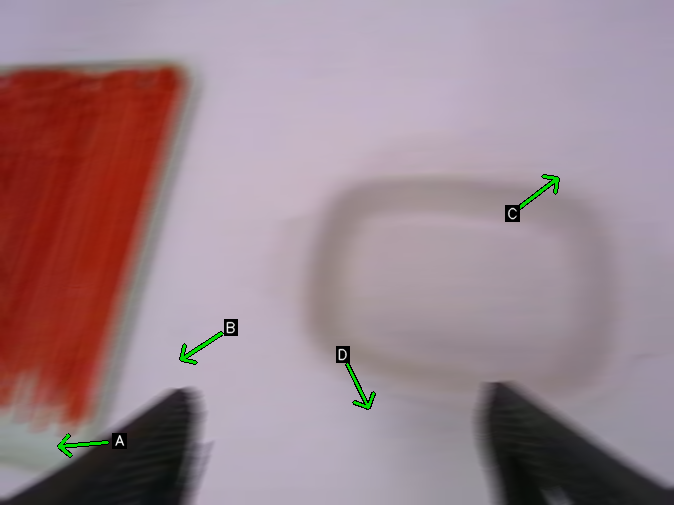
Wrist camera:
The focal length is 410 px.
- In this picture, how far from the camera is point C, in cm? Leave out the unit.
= 29.7
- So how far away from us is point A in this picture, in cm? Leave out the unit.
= 32.3
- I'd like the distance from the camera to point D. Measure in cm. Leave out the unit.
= 28.4
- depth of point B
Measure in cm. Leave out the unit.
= 32.4
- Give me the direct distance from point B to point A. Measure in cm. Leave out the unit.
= 12.0
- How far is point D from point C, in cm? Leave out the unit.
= 21.2
